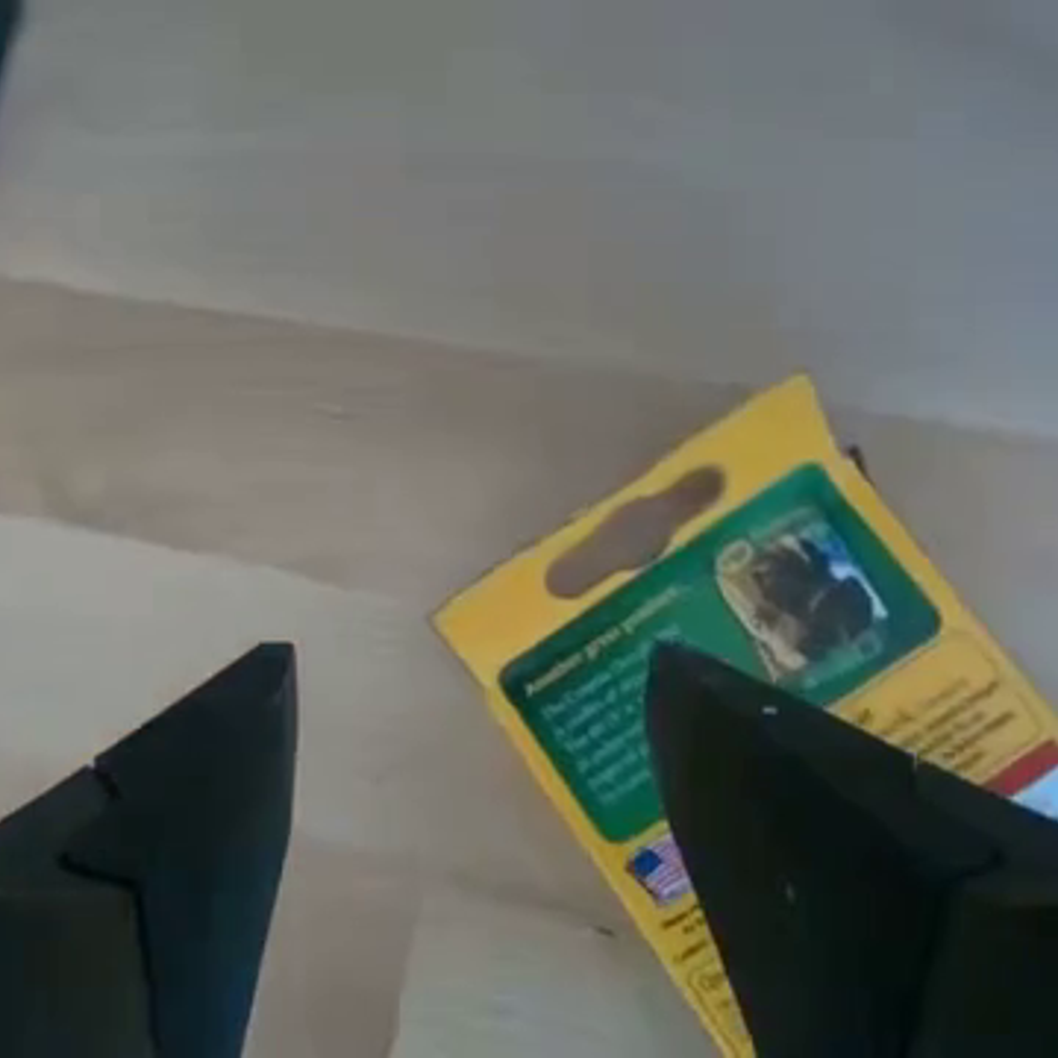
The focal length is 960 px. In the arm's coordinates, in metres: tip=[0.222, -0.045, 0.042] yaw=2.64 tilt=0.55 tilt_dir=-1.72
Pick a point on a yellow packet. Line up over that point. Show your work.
Yellow packet: pixel (797, 662)
Where the gripper would land: (520, 681)
Offset right in the image ~ 0.041 m
Offset up in the image ~ 0.003 m
Image right, in the arm's axes = (cos(yaw), sin(yaw)) = (cos(2.64), sin(2.64)) = (-0.877, 0.481)
Image up, in the arm's axes = (-sin(yaw), cos(yaw)) = (-0.481, -0.877)
Move = offset right * image right + offset up * image up = 0.041 * (-0.877, 0.481) + 0.003 * (-0.481, -0.877) = (-0.037, 0.017) m
New position = tip + move = (0.222, -0.045) + (-0.037, 0.017) = (0.185, -0.028) m
Distance to move = sqrt((-0.037)**2 + 0.017**2) = 0.041 m
Lined up before the move (within 0.02 m)? 0.041 >= 0.02, so no
